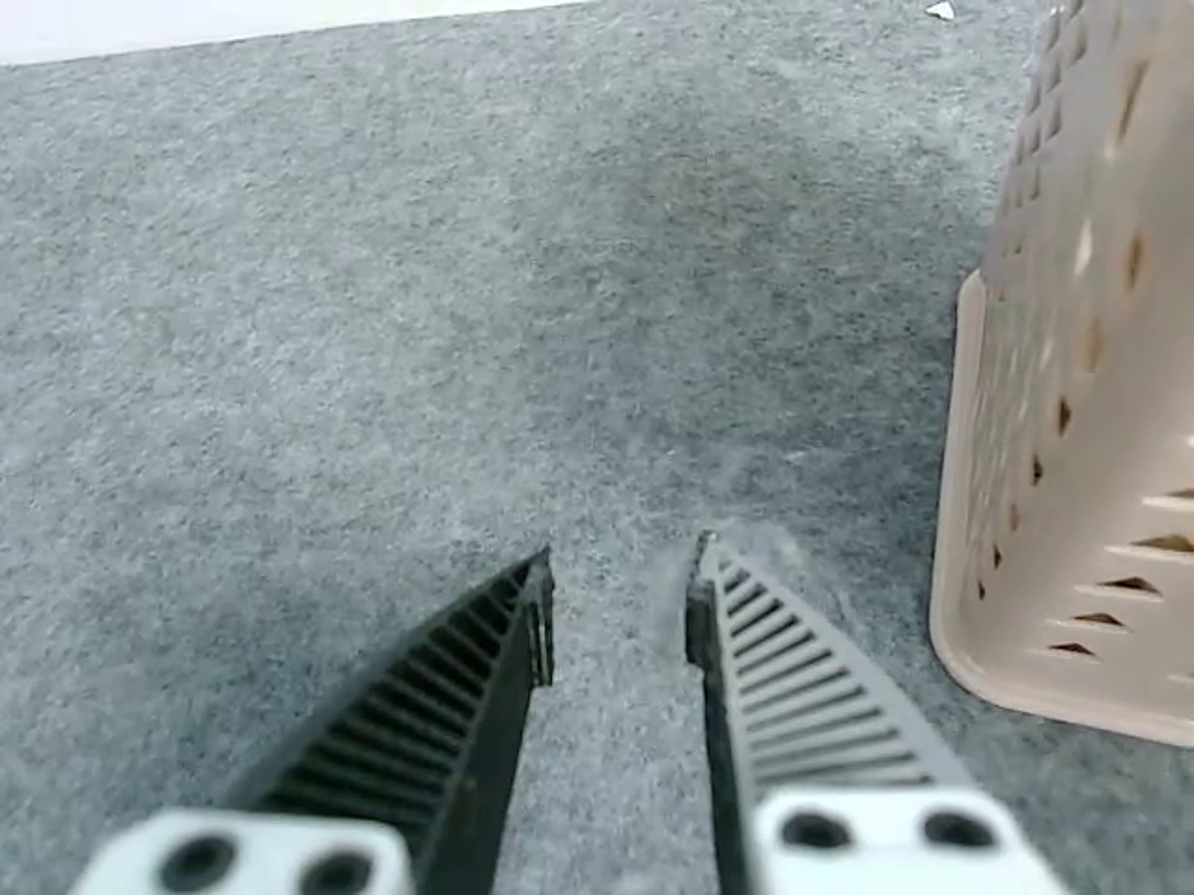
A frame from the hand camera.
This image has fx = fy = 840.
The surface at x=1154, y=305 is twelve centimetres above the floor.
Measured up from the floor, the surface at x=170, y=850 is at thirteen centimetres.
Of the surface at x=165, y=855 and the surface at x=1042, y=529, the surface at x=165, y=855 is higher.
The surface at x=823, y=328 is zero centimetres above the floor.
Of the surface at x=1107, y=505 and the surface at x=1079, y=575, the surface at x=1079, y=575 is lower.
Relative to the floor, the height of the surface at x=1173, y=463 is ten centimetres.
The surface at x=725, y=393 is zero centimetres above the floor.
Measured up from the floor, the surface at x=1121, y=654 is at three centimetres.
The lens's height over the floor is twenty centimetres.
